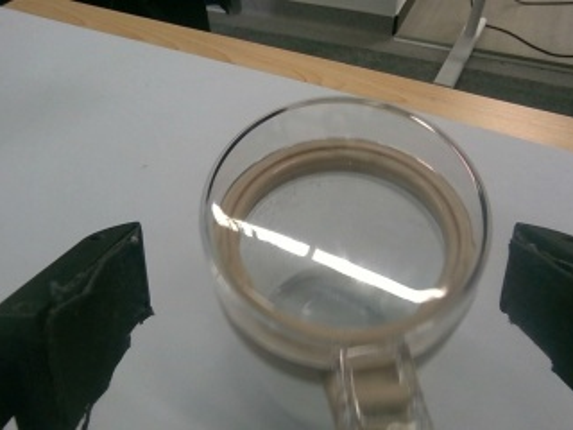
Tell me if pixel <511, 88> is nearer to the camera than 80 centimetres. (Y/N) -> N.
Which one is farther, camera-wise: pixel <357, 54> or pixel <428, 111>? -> The farther one is pixel <357, 54>.
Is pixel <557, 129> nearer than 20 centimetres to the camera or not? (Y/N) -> N.
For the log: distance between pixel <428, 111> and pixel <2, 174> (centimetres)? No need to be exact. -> They're about 32 centimetres apart.
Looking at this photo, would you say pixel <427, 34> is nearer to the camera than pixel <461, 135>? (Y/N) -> N.
